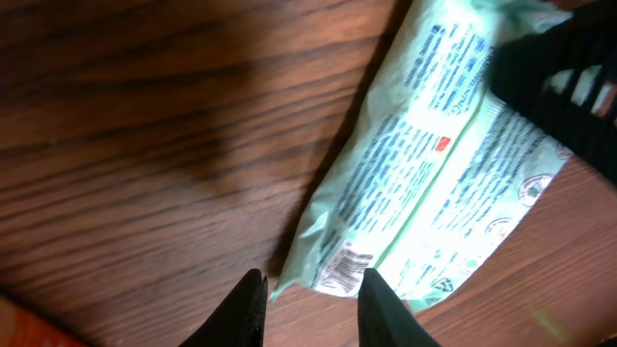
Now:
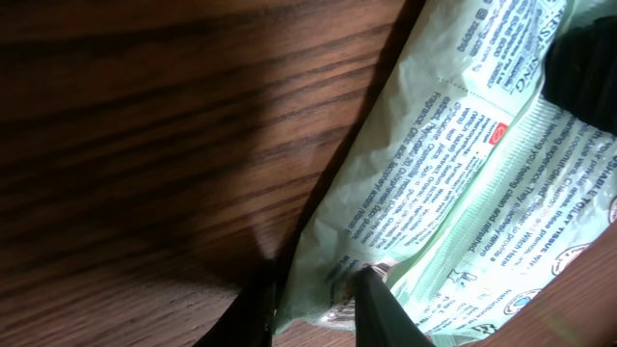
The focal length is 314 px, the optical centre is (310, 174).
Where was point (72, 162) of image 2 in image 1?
[155, 154]
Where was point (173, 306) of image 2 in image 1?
[210, 263]
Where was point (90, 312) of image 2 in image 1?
[153, 262]
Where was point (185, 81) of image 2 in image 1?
[232, 102]
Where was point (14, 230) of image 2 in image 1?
[115, 198]
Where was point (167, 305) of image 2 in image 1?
[206, 261]
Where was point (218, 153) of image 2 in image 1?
[250, 151]
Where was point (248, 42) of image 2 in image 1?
[275, 76]
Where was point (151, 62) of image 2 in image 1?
[211, 89]
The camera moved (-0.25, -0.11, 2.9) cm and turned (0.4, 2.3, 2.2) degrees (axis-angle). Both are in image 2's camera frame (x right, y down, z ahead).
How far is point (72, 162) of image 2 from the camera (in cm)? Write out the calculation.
Match in image 1: (155, 154)
Lens distortion: small
Corrected for the turn = (155, 154) rotated by (-0.4, -2.3, -2.2) degrees = (138, 162)
Shift in x = 138 - 72 = 66 px
Pixels from centre = 138 - 310 = -172 px
Depth = (focal length * move right - pixels from centre * move ahead) / shift = (314 * (-0.25) - (-172) * 2.9) / 66 = (-78.5 - (-498.8)) / 66 = 420.3 / 66 = 6.4 cm
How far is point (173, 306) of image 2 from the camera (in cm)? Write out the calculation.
Match in image 1: (210, 263)
Lens distortion: small
Corrected for the turn = (210, 263) rotated by (-0.4, -2.3, -2.2) degrees = (199, 271)
Shift in y = 271 - 306 = -35 px
Pixels from centre = 271 - 174 = 97 px
Depth = (focal length * move down - pixels from centre * move ahead) / shift = (314 * (-0.11) - 97 * 2.9) / (-35) = (-34.54 - 281.3) / (-35) = -315.84 / (-35) = 9.0 cm
